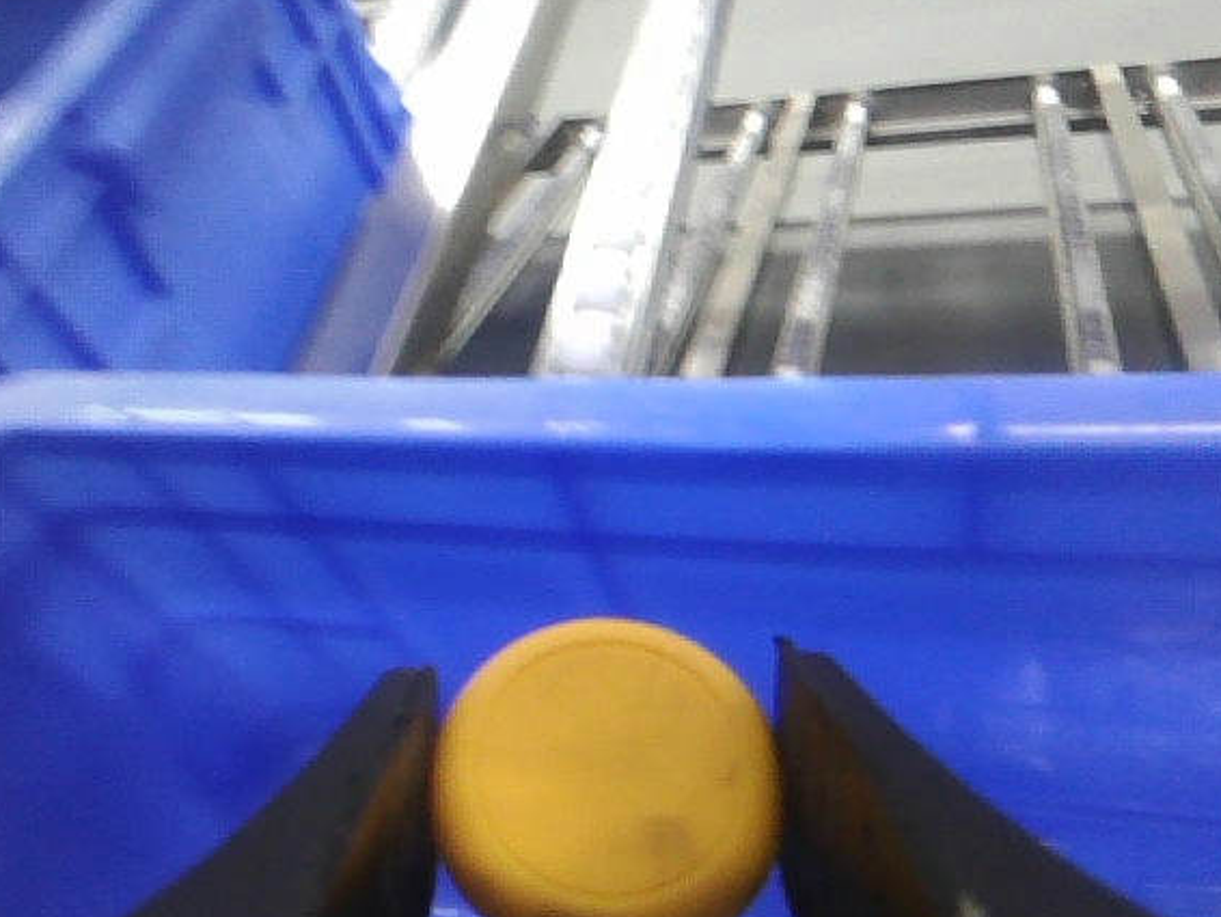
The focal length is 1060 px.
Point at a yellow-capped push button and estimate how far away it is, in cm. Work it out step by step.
Location: (609, 782)
Opposite edges: (436, 796), (777, 796)
Size in pixels = 777 - 436 = 341 px
Physical size ≈ 3.5 cm
Depth = focal length × physical size / size in pixels = 1060 × 3.5 / 341 = 10.9 cm
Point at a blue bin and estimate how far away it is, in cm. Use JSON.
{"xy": [165, 572], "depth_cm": 26.1}
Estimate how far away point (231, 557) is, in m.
0.25
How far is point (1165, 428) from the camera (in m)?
0.16
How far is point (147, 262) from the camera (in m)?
0.36
